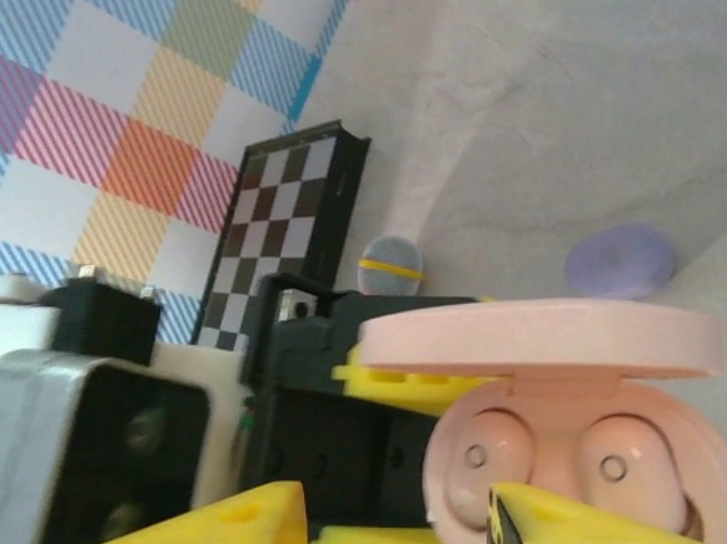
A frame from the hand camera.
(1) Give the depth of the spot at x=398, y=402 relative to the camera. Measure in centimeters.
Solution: 13.9
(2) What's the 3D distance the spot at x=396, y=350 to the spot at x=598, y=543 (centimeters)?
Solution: 3.9
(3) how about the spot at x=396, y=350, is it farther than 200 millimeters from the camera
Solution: nope
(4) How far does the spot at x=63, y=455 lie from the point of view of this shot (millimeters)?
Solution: 98
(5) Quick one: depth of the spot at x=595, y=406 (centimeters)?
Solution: 10.0
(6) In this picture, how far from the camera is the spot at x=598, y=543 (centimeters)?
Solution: 6.8
